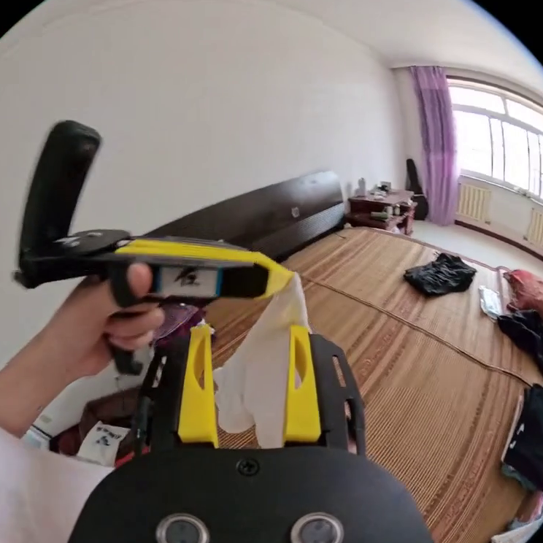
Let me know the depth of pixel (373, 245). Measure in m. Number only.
1.712

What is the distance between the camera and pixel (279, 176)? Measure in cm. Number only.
177.2

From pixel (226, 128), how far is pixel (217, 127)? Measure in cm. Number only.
7.1

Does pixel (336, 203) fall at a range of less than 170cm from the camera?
no

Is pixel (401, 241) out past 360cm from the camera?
no

